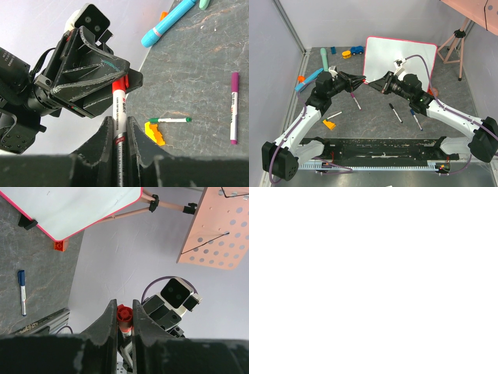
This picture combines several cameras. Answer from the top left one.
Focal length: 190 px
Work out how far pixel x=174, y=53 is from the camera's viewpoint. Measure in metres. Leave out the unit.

0.569

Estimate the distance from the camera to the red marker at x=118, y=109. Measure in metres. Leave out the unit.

0.139

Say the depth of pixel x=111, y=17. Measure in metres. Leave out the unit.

0.671

